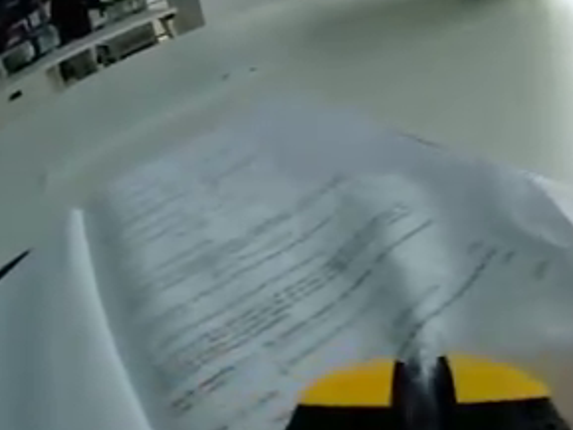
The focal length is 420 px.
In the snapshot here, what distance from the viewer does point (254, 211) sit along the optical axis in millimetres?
215

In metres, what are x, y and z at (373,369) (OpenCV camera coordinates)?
(0.021, 0.041, 0.104)

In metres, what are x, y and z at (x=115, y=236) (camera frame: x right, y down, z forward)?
(-0.101, 0.014, 0.231)

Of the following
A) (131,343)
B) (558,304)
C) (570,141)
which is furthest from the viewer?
(570,141)

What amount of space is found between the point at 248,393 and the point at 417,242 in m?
0.09

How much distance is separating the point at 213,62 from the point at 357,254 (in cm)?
48.9

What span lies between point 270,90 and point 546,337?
34.3cm

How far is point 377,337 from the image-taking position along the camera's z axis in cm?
13.2

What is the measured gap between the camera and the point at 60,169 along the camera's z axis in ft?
1.32

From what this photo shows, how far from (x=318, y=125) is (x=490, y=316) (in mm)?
194

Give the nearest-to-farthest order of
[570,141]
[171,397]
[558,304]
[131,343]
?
[558,304] < [171,397] < [131,343] < [570,141]

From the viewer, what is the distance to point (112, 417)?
13.7 cm

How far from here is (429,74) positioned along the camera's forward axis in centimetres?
33.2

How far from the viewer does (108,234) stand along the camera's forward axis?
23.6 cm

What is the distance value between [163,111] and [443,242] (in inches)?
14.57

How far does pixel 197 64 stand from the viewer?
58.7 cm

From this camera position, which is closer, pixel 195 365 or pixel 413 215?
pixel 195 365

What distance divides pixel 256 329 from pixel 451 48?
13.95 inches

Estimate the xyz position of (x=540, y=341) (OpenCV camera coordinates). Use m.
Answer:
(0.073, 0.041, 0.105)

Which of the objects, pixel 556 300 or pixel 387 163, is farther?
pixel 387 163

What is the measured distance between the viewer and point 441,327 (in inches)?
4.94

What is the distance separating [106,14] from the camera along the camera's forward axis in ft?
12.56

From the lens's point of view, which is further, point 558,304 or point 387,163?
point 387,163
